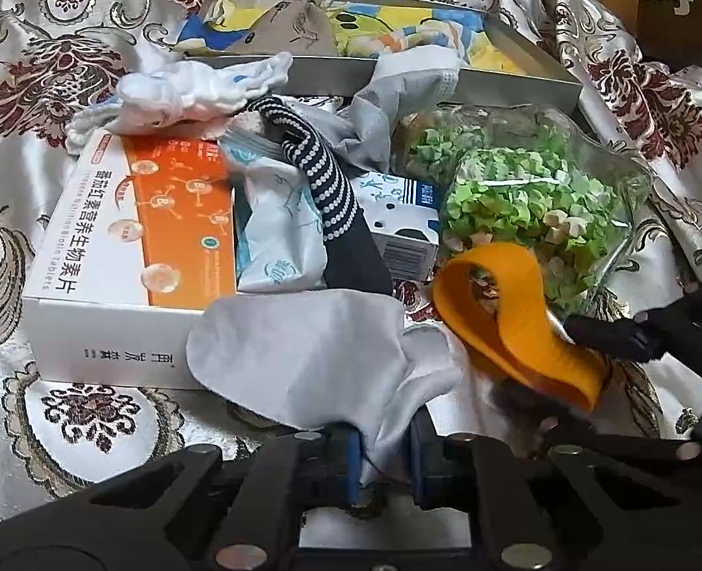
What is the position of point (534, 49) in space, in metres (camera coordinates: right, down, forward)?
(0.197, -0.262, 0.463)

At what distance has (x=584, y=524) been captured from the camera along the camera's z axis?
0.065m

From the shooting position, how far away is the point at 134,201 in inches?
7.24

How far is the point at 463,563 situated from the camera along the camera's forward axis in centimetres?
5.8

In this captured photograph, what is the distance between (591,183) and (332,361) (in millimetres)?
217

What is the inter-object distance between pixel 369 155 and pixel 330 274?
68 mm

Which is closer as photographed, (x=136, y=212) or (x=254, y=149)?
(x=136, y=212)

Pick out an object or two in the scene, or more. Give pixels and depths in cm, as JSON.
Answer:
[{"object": "satin floral bedspread", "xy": [23, 67], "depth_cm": 30.1}]

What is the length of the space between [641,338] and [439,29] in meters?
0.302

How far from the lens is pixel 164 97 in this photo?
0.642ft

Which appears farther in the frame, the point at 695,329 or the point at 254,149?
the point at 254,149

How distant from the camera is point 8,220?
204mm

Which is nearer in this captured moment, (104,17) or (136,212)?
(136,212)

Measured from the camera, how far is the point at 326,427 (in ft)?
0.410

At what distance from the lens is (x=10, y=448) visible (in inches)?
4.80

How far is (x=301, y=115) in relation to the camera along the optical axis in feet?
0.767

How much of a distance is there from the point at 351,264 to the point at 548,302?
0.426 feet

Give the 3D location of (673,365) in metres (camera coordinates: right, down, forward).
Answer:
(0.180, 0.044, 0.227)
